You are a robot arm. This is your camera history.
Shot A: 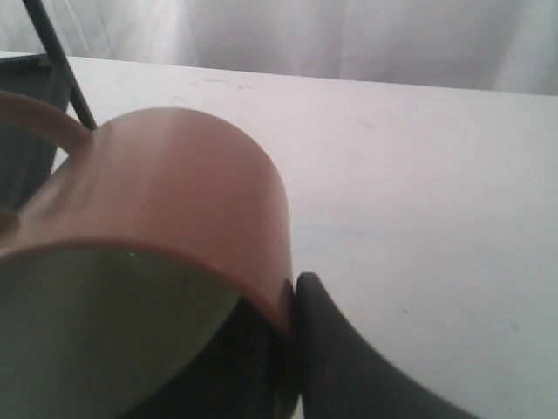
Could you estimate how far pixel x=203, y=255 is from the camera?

3.3 inches.

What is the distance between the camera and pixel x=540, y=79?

26.4 inches.

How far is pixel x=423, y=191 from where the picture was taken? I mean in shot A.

20.0 inches.

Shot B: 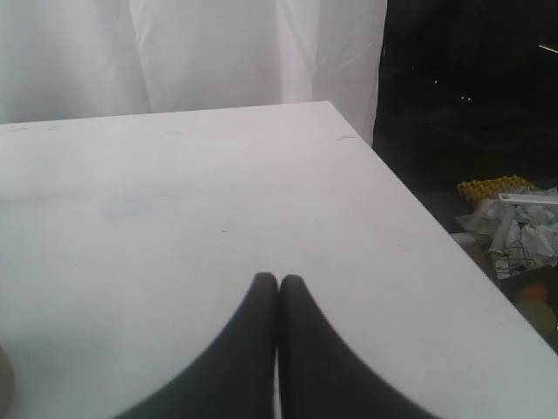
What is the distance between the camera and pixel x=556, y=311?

42.0 inches.

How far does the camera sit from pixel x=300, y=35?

30.9 inches.

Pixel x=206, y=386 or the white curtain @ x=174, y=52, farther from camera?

The white curtain @ x=174, y=52.

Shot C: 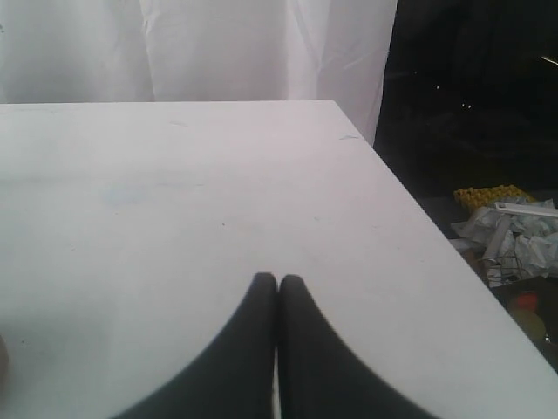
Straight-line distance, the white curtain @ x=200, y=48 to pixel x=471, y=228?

42.9 inches.

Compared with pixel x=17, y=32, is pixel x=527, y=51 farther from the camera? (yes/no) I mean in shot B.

Yes.

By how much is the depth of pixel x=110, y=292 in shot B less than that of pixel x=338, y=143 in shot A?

7.5 inches.

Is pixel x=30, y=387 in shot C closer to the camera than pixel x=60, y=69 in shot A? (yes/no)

Yes.

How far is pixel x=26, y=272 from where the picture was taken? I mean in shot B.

15.4 inches.

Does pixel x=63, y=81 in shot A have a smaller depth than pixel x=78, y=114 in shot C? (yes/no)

Yes.

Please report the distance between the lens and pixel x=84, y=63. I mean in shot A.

26.4 inches.

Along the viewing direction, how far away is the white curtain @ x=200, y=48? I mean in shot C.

30.3 inches.

